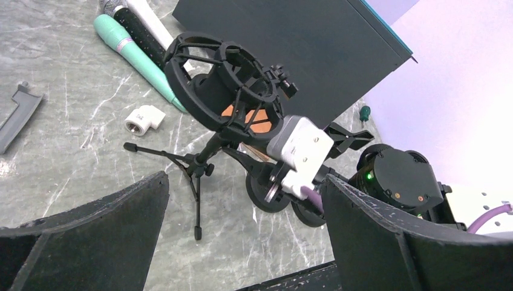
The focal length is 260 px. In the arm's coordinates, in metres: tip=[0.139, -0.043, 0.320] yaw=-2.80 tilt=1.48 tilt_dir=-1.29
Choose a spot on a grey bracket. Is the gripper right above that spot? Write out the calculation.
Grey bracket: at (27, 101)
Spot straight below the gripper: (134, 258)
Offset right in the picture: about -0.201 m
Offset up in the picture: about 0.197 m
Picture right, in the arm's axes = (cos(yaw), sin(yaw)) = (cos(-2.80), sin(-2.80)) = (-0.942, -0.335)
Picture up, in the arm's axes = (-sin(yaw), cos(yaw)) = (0.335, -0.942)
Move = offset right * picture right + offset up * picture up = -0.201 * (-0.942, -0.335) + 0.197 * (0.335, -0.942) = (0.255, -0.118) m
New position = tip + move = (0.139, -0.043) + (0.255, -0.118) = (0.394, -0.161) m
Length of the move = sqrt(0.255^2 + (-0.118)^2) = 0.281 m
Lined up (within 0.02 m)? 0.281 >= 0.02, so no
